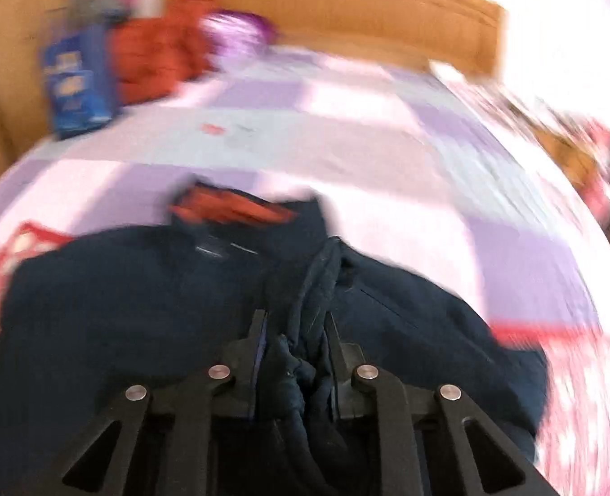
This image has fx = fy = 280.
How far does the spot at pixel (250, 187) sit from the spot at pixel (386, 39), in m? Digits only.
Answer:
1.284
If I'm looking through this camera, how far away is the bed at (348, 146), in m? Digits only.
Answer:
0.508
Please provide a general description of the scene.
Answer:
Two black gripper devices are pinching the fabric of a dark garment that is spread out on a bed. The bedding has a pattern of pastel blocks, and a wooden headboard stands at the far end. A blue object, a reddish-orange cloth-like item and a shiny purple item are in the blurred background.
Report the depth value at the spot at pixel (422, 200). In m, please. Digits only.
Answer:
0.408
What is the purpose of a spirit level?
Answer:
A spirit level is used to check whether a surface is horizontal or vertical.
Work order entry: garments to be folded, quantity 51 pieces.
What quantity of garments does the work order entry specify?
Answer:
The work order entry specifies 51 pieces.
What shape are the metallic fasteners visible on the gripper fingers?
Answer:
The metallic fasteners are round.
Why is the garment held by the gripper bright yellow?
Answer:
The garment held by the gripper is not bright yellow; it is a dark navy or black colour.
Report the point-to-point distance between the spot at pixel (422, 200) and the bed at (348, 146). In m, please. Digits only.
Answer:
0.187
